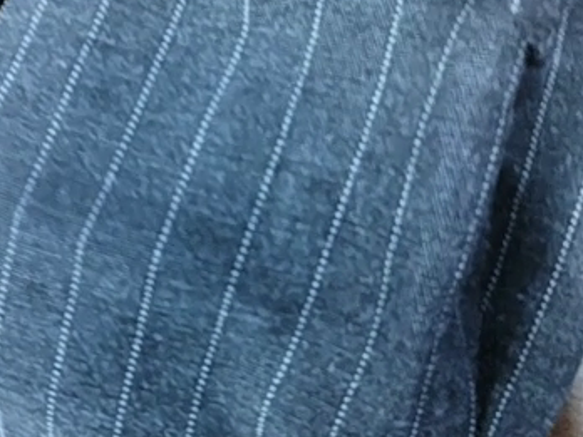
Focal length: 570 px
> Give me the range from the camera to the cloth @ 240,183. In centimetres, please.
10.4 centimetres or so.
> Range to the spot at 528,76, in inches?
Close to 3.6 inches.
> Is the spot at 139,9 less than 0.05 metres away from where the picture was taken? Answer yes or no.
no
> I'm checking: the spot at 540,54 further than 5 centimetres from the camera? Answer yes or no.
yes
